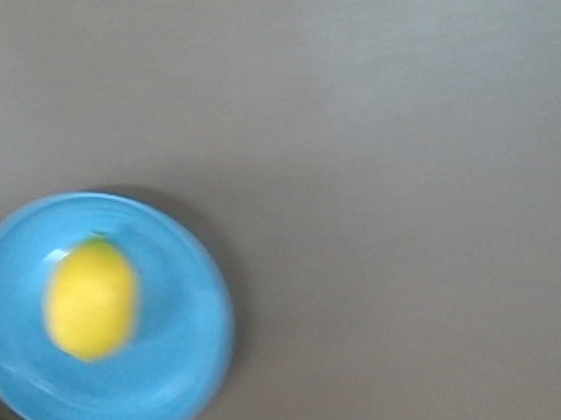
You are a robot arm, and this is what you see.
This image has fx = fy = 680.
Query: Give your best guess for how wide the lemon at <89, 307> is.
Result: About 0.076 m
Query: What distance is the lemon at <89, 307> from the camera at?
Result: About 0.463 m
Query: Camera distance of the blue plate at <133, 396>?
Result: About 0.530 m
